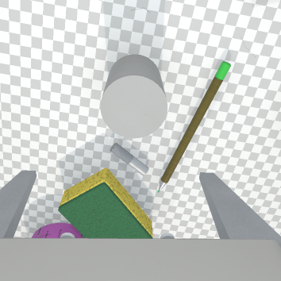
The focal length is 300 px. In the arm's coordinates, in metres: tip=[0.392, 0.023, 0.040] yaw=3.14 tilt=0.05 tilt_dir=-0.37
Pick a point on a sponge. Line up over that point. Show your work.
Sponge: at (104, 209)
Where the gripper would land: (123, 119)
Offset right in the image: about -0.019 m
Offset up in the image: about -0.114 m
Image right, in the arm's axes = (cos(yaw), sin(yaw)) = (cos(3.14), sin(3.14)) = (-1.000, 0.002)
Image up, in the arm's axes = (-sin(yaw), cos(yaw)) = (-0.002, -1.000)
Move = offset right * image right + offset up * image up = -0.019 * (-1.000, 0.002) + (-0.114) * (-0.002, -1.000) = (0.019, 0.114) m
Target = tip + move = (0.392, 0.023) + (0.019, 0.114) = (0.411, 0.137) m
Length of the move = sqrt(0.019^2 + 0.114^2) = 0.116 m
Already lined up (within 0.02 m)? 0.116 >= 0.02, so no
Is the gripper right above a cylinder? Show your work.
Cylinder: at (134, 97)
Where the gripper would land: (123, 119)
Offset right in the image: about 0.008 m
Offset up in the image: about 0.016 m
Image right, in the arm's axes = (cos(yaw), sin(yaw)) = (cos(3.14), sin(3.14)) = (-1.000, 0.002)
Image up, in the arm's axes = (-sin(yaw), cos(yaw)) = (-0.002, -1.000)
Move = offset right * image right + offset up * image up = 0.008 * (-1.000, 0.002) + 0.016 * (-0.002, -1.000) = (-0.008, -0.016) m
Target = tip + move = (0.392, 0.023) + (-0.008, -0.016) = (0.384, 0.007) m
Length of the move = sqrt((-0.008)^2 + (-0.016)^2) = 0.018 m
Lined up (within 0.02 m)? 0.018 < 0.02, so yes
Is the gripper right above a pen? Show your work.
Pen: at (195, 121)
Where the gripper would land: (123, 119)
Offset right in the image: about 0.066 m
Offset up in the image: about -0.026 m
Image right, in the arm's axes = (cos(yaw), sin(yaw)) = (cos(3.14), sin(3.14)) = (-1.000, 0.002)
Image up, in the arm's axes = (-sin(yaw), cos(yaw)) = (-0.002, -1.000)
Move = offset right * image right + offset up * image up = 0.066 * (-1.000, 0.002) + (-0.026) * (-0.002, -1.000) = (-0.066, 0.026) m
Target = tip + move = (0.392, 0.023) + (-0.066, 0.026) = (0.326, 0.049) m
Length of the move = sqrt((-0.066)^2 + 0.026^2) = 0.071 m
Lined up (within 0.02 m)? 0.071 >= 0.02, so no
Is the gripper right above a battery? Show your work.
Battery: at (129, 159)
Where the gripper would land: (123, 119)
Offset right in the image: about 0.004 m
Offset up in the image: about -0.068 m
Image right, in the arm's axes = (cos(yaw), sin(yaw)) = (cos(3.14), sin(3.14)) = (-1.000, 0.002)
Image up, in the arm's axes = (-sin(yaw), cos(yaw)) = (-0.002, -1.000)
Move = offset right * image right + offset up * image up = 0.004 * (-1.000, 0.002) + (-0.068) * (-0.002, -1.000) = (-0.004, 0.068) m
Target = tip + move = (0.392, 0.023) + (-0.004, 0.068) = (0.388, 0.091) m
Length of the move = sqrt((-0.004)^2 + 0.068^2) = 0.068 m
Lined up (within 0.02 m)? 0.068 >= 0.02, so no
